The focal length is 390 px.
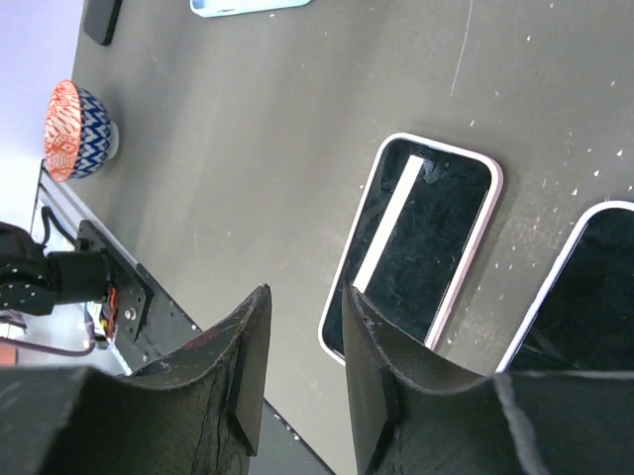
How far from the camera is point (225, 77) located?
1.148 feet

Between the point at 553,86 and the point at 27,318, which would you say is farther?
the point at 27,318

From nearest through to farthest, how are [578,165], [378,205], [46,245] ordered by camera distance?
[578,165] → [378,205] → [46,245]

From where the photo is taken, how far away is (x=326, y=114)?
27.9 cm

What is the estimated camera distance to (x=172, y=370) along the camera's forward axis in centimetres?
7.1

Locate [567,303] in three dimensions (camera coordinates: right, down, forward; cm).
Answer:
(11.6, 2.9, 17.8)

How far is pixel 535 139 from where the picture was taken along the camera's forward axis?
7.72 inches

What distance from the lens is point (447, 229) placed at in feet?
0.699

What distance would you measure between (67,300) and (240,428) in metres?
0.442

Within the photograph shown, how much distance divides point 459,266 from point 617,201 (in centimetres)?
7.5

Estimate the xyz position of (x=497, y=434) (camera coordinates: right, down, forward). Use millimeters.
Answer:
(16, 17, 33)

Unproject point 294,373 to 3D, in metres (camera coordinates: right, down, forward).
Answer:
(-0.017, 0.103, 0.299)

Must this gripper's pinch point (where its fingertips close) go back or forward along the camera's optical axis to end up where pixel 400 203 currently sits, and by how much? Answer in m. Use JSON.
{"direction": "forward", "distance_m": 0.082}

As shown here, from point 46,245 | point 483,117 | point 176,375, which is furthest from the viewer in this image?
point 46,245

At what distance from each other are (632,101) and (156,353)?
17.26 inches

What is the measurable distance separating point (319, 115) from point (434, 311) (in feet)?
0.524

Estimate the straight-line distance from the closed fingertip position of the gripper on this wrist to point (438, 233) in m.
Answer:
0.101

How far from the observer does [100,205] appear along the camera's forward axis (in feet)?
1.694

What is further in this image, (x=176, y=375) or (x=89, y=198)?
(x=89, y=198)

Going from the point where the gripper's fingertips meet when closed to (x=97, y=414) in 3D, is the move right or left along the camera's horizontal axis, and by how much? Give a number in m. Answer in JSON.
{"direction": "left", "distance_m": 0.016}

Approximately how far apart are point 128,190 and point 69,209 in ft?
0.606

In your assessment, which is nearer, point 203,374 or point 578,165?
point 203,374

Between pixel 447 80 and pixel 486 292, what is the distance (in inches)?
4.85

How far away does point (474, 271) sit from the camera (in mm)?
215

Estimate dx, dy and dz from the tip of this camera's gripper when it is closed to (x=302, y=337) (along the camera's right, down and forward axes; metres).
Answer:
(-0.007, 0.053, 0.145)

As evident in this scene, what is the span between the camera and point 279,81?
0.307 m

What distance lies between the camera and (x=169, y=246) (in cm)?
40.8
